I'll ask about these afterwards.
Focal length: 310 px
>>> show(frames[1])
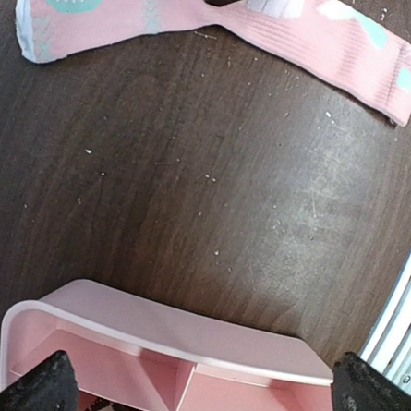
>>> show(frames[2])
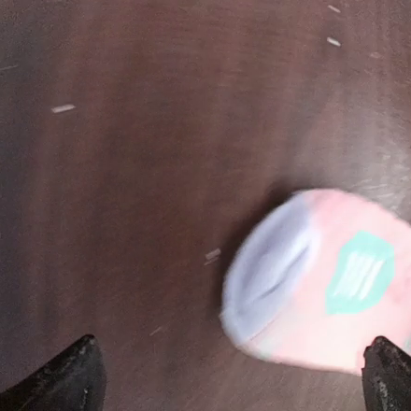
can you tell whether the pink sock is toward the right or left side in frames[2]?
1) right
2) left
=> 1)
